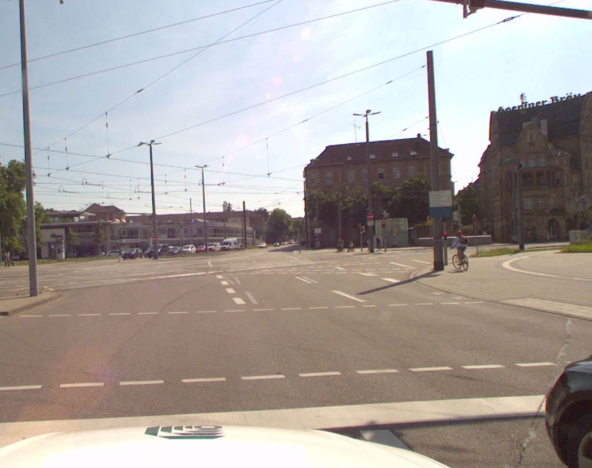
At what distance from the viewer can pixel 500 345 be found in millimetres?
7912

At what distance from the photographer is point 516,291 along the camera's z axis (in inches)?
604

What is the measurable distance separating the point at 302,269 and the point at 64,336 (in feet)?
64.8

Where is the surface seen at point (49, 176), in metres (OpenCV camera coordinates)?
(-12.84, -3.07, 22.47)

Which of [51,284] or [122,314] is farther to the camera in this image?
[51,284]

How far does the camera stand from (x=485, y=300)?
14.2m

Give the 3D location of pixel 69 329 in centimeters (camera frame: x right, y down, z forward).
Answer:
(-423, 178, 809)

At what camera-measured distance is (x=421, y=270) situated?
25.6m

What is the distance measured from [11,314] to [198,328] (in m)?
4.87

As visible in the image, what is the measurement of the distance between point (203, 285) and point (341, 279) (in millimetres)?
5978

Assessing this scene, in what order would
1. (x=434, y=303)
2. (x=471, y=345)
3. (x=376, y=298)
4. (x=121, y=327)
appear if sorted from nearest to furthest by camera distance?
1. (x=471, y=345)
2. (x=121, y=327)
3. (x=434, y=303)
4. (x=376, y=298)

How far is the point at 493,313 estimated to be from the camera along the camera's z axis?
1142cm

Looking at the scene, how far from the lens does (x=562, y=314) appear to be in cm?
1140

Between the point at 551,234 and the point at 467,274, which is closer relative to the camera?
the point at 467,274

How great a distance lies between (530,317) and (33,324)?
10.1 meters

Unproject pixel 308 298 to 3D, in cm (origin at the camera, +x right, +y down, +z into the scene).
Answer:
(22, 183, 1413)

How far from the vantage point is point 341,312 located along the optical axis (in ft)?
37.2

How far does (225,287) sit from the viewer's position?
688 inches

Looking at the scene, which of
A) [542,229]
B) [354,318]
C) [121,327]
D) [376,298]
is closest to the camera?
[121,327]

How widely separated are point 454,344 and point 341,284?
35.6 feet

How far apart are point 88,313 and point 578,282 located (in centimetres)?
1443

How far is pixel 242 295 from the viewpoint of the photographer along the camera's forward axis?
14834mm

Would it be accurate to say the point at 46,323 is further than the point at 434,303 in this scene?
No
